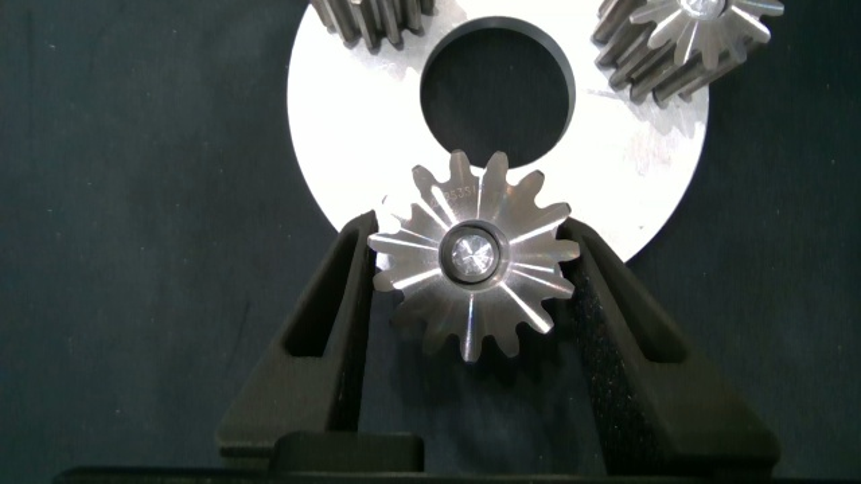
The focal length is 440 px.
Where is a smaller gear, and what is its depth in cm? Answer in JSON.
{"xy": [369, 19], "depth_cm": 13.3}
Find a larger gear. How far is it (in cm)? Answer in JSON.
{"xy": [474, 254], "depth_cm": 10.0}
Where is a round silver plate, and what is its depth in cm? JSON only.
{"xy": [616, 167], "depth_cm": 14.4}
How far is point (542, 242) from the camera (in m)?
0.100
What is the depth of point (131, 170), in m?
0.151
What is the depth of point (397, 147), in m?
0.145
